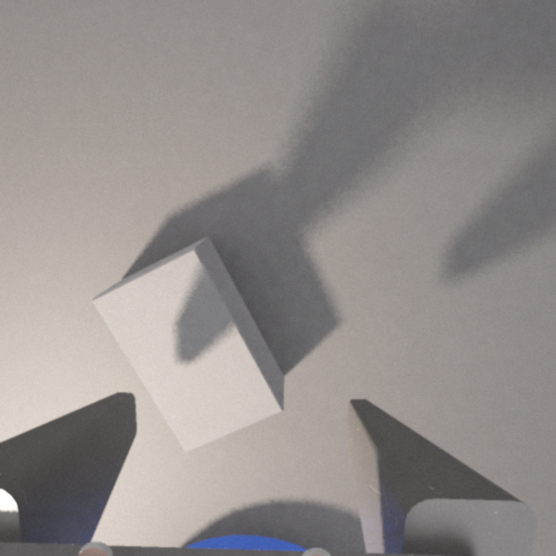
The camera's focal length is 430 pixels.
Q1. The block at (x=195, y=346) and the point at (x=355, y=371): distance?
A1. 0.067 m

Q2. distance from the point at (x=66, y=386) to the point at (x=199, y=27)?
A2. 0.144 m

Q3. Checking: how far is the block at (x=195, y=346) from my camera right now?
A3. 0.142 m

